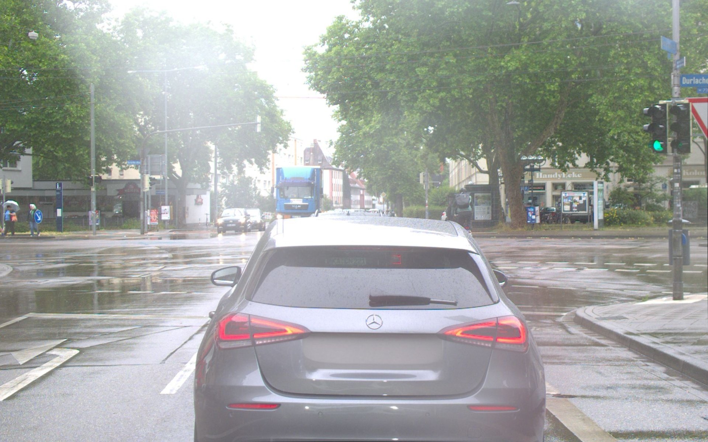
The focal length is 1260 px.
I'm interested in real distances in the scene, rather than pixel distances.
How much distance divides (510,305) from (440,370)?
1.45 feet

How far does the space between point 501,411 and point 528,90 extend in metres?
59.1

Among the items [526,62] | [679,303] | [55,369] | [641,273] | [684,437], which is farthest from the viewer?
[526,62]

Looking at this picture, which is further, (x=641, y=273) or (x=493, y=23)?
(x=493, y=23)

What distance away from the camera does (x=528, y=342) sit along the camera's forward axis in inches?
232

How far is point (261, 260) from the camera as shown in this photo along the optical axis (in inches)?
228

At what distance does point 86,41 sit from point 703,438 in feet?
247

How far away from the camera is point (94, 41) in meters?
79.0

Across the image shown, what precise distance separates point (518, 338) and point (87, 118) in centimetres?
7602

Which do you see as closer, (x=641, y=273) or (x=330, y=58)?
(x=641, y=273)

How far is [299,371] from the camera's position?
19.1 feet

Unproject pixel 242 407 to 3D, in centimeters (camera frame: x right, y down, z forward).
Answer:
(-50, 87, 575)

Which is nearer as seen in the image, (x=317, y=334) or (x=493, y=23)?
(x=317, y=334)

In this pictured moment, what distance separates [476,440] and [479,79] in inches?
2179

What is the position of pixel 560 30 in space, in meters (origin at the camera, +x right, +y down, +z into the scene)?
(11.90, -10.51, 71.96)

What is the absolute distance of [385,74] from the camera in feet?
208

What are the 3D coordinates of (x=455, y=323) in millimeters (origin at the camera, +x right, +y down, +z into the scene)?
(480, 495, 5864)

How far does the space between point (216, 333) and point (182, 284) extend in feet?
0.96

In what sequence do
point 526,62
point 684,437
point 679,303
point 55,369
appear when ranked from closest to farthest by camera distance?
1. point 684,437
2. point 55,369
3. point 679,303
4. point 526,62

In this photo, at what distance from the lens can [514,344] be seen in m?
5.84

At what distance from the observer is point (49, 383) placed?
1073cm

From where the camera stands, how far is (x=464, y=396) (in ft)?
19.0

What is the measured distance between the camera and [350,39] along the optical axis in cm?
6663
